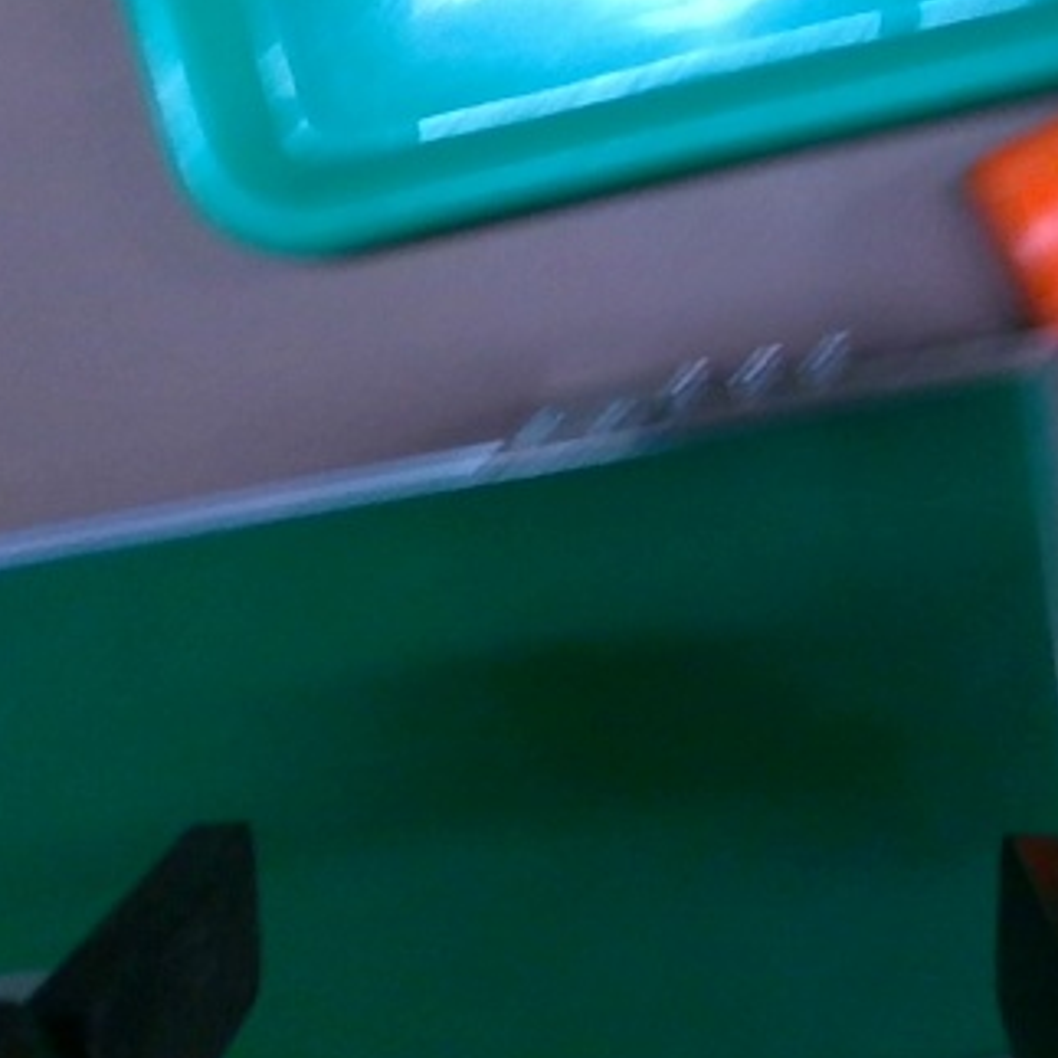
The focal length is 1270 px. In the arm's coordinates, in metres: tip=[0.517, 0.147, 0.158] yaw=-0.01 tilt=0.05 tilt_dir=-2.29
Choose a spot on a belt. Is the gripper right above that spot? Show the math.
Belt: at (388, 728)
Where the gripper would land: (677, 633)
Gap right in the picture ≈ -0.060 m
Gap up in the picture ≈ -0.020 m
Picture right, in the arm's axes = (cos(yaw), sin(yaw)) = (cos(-0.01), sin(-0.01)) = (1.000, -0.010)
Picture up, in the arm's axes = (-sin(yaw), cos(yaw)) = (0.010, 1.000)
Move = gap right × picture right + gap up × picture up = -0.060 × (1.000, -0.010) + (-0.020) × (0.010, 1.000) = (-0.060, -0.019) m
Goal = tip + move = (0.517, 0.147) + (-0.060, -0.019) = (0.457, 0.128) m
Length of the move = √((-0.060)² + (-0.019)²) = 0.063 m
Lined up (within 0.02 m)? 0.063 ≥ 0.02, so no
